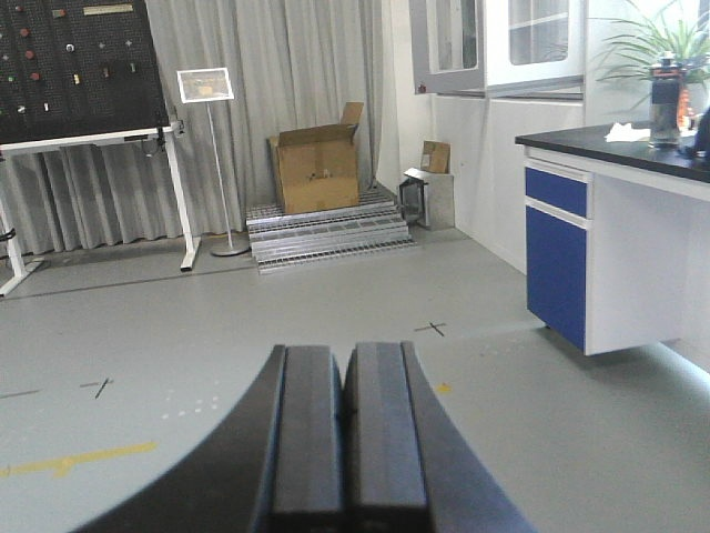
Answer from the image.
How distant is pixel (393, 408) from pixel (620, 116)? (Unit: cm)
227.5
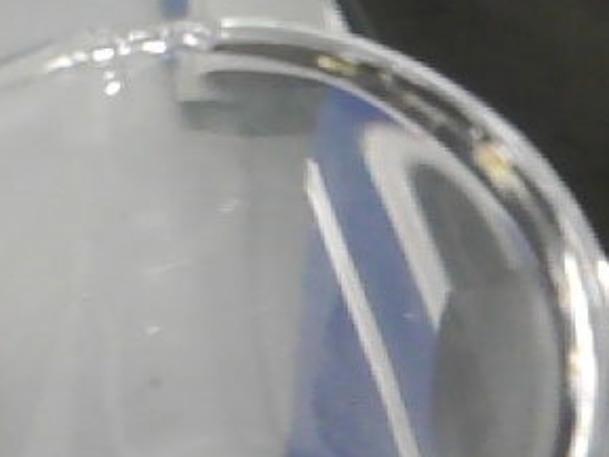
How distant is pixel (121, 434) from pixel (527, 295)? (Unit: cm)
4.7
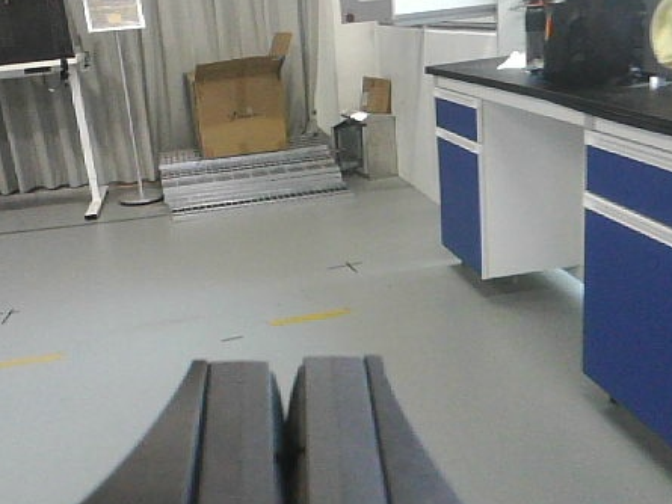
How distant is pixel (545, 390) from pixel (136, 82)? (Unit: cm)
332.1
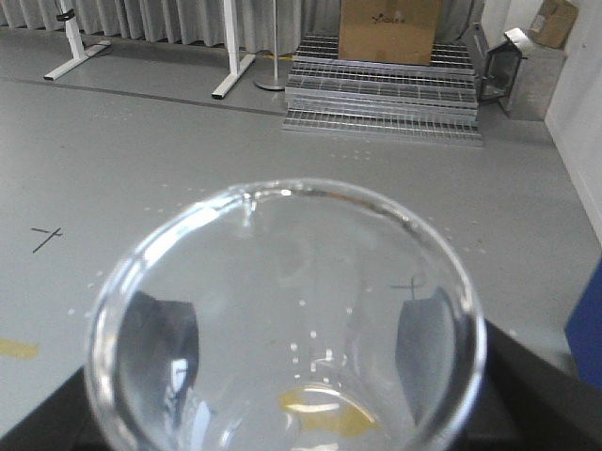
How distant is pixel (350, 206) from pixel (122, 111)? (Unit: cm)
260.1
